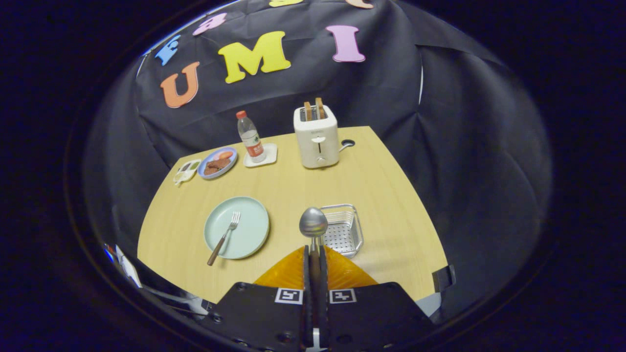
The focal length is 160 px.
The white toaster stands 19 cm high.
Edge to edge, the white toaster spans 11 cm.
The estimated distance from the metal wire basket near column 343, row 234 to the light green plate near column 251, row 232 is 23 cm.
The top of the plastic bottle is 22 cm above the table.
